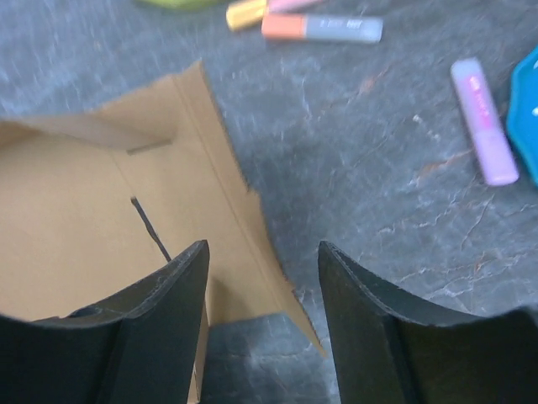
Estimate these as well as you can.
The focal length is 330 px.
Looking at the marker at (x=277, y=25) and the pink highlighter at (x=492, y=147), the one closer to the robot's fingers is the pink highlighter.
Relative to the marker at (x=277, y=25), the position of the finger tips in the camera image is lower.
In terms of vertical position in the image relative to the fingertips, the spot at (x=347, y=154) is further up.
